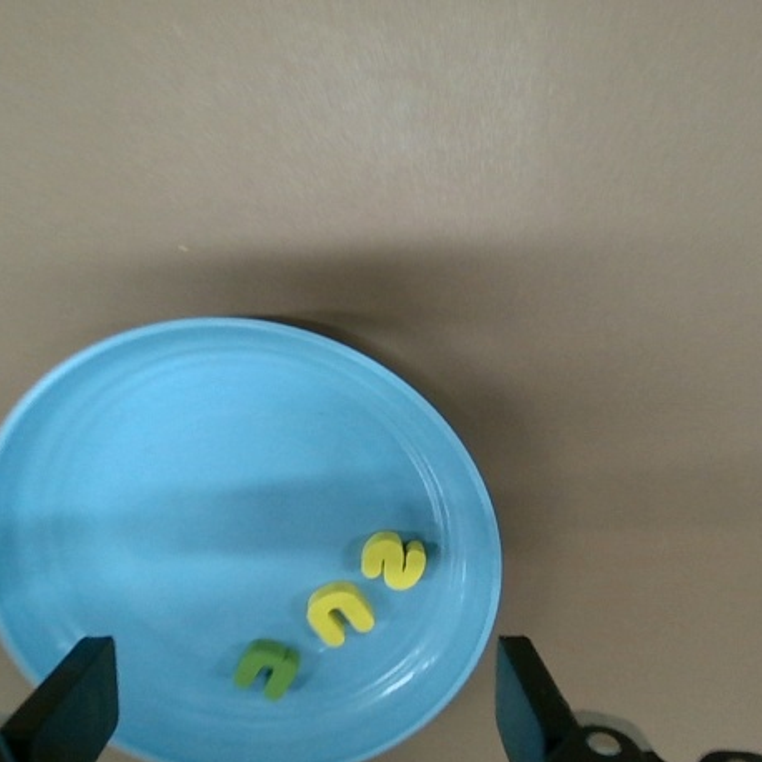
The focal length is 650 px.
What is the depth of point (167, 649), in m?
0.273
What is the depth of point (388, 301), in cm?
23.3
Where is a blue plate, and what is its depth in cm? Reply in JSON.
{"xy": [198, 473], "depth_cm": 25.0}
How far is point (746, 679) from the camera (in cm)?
27.8
